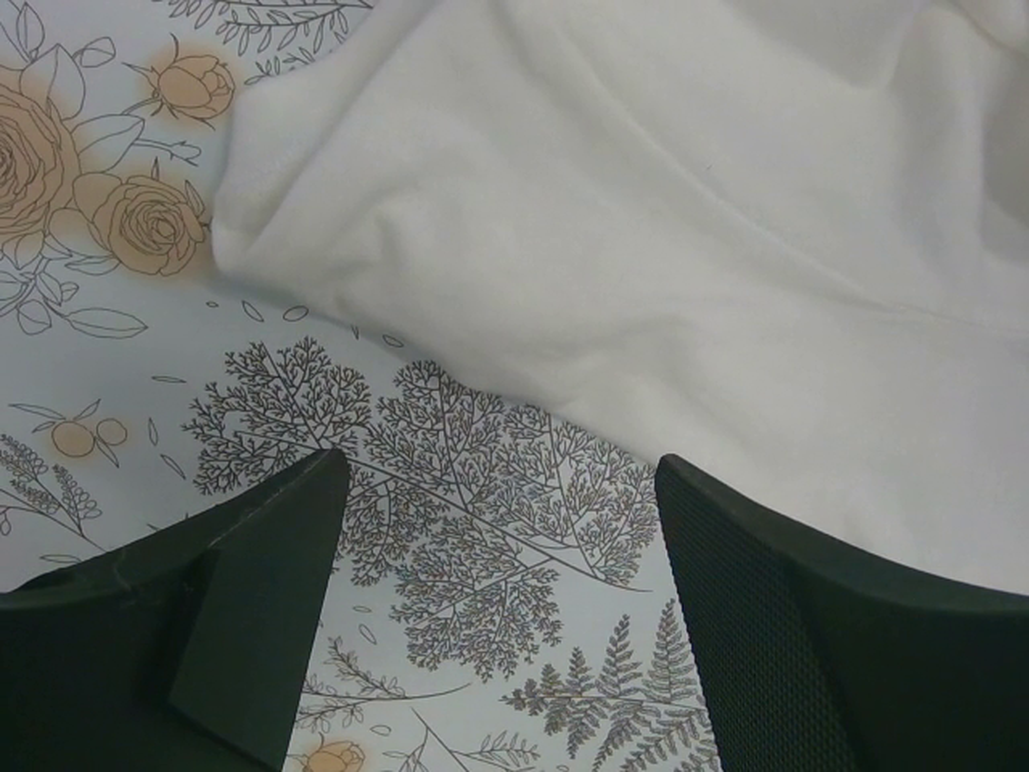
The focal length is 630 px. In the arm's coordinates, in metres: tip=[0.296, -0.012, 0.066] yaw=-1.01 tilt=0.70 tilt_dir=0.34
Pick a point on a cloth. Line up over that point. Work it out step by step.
Cloth: pixel (719, 232)
Going straight down, the gripper lands at: (468, 417)
Gap right in the image ≈ 0.079 m
Gap up in the image ≈ 0.058 m
Image right, in the arm's axes = (cos(yaw), sin(yaw)) = (cos(-1.01), sin(-1.01)) = (0.532, -0.847)
Image up, in the arm's axes = (-sin(yaw), cos(yaw)) = (0.847, 0.532)
Move = gap right × image right + gap up × image up = 0.079 × (0.532, -0.847) + 0.058 × (0.847, 0.532) = (0.091, -0.036) m
Goal = tip + move = (0.296, -0.012) + (0.091, -0.036) = (0.387, -0.048) m
Distance to move = √(0.091² + (-0.036)²) = 0.098 m
Lined up already (within 0.02 m)? 0.098 ≥ 0.02, so no
